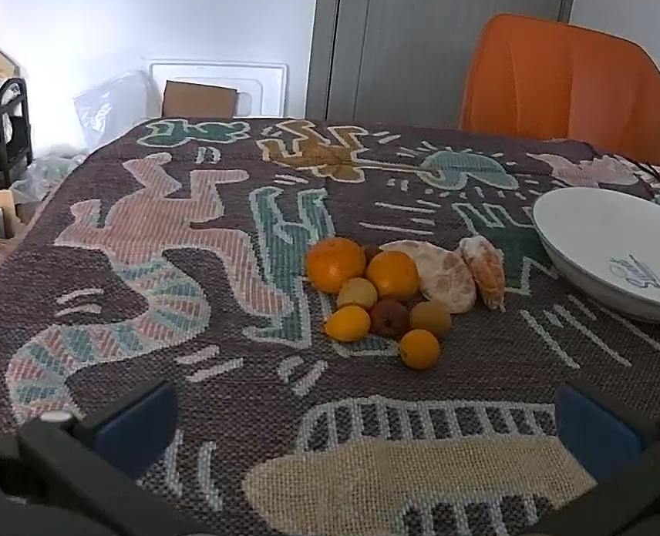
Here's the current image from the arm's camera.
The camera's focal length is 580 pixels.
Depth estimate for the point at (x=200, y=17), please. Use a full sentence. The distance from the camera to the point at (x=200, y=17) is 171.3cm.
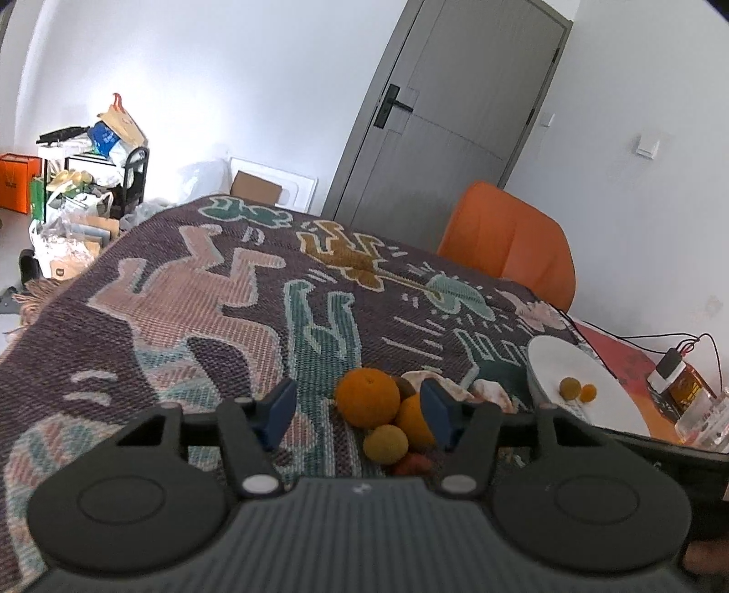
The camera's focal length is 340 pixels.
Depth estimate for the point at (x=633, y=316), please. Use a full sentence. The distance from the camera to the point at (x=633, y=316) is 84.4cm.
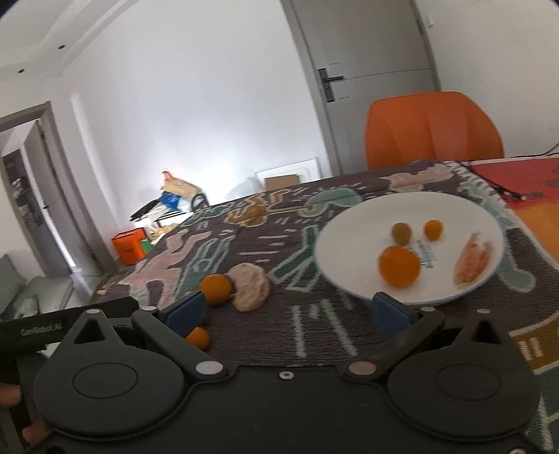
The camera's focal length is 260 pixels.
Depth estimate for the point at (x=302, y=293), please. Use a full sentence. The distance from the camera to the point at (x=302, y=293) is 27.5cm.
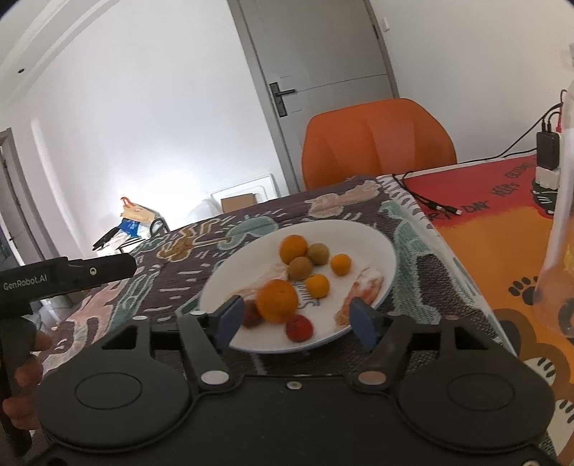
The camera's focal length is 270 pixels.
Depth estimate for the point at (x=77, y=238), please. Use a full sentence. The distance from the camera to the point at (x=77, y=238) is 208.0cm.
